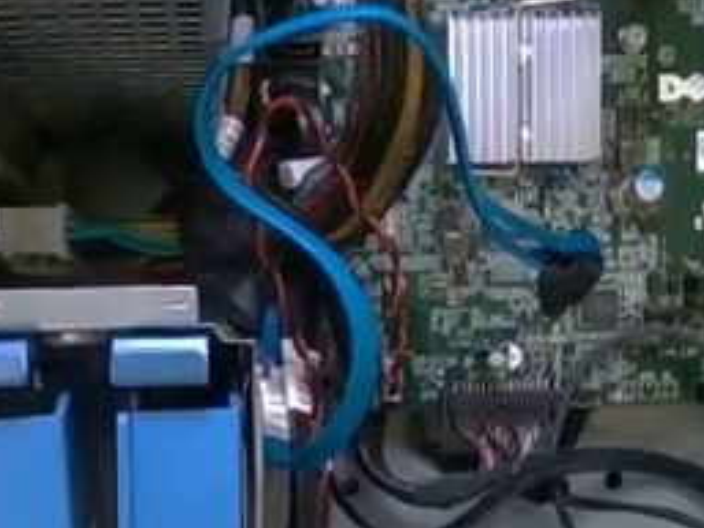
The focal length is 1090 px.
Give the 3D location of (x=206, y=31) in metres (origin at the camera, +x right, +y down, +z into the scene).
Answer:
(-0.028, -0.044, 0.213)

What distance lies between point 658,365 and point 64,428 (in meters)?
0.208

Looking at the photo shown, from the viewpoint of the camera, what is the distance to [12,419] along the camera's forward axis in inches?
6.89

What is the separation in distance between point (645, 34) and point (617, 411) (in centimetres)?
11.0

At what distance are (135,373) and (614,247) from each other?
7.70 inches

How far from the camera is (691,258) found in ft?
1.105

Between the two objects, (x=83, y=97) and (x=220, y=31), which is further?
(x=83, y=97)

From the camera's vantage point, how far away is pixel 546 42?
0.327m

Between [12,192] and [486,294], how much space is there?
142 mm

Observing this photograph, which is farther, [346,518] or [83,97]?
[346,518]

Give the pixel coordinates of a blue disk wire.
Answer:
(291, 228)

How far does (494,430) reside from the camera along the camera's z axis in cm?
32.1

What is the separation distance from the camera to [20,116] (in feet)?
0.863

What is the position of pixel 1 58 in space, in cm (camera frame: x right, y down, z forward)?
(-7.2, -4.3, 22.5)

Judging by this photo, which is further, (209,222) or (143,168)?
(143,168)

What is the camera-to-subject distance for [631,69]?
33.6 cm

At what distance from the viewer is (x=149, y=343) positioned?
0.580 ft

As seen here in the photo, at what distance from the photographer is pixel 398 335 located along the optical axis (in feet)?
1.049
